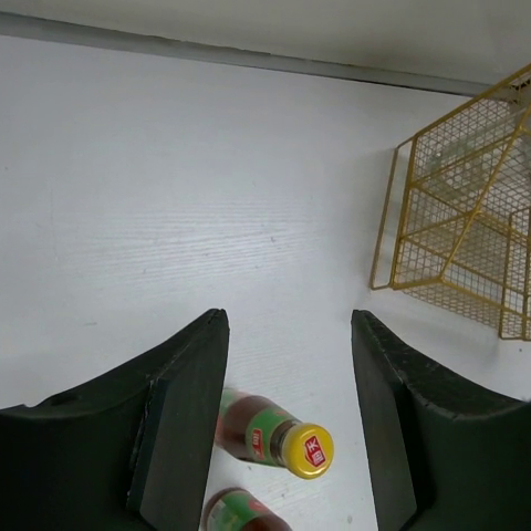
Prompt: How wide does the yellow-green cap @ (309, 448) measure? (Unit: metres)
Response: About 0.033 metres

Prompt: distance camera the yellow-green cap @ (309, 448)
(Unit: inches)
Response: About 10.6 inches

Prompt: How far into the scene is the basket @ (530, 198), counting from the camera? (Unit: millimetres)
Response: About 722 millimetres

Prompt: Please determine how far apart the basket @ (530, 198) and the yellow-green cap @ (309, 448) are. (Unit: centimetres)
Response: About 63.2 centimetres

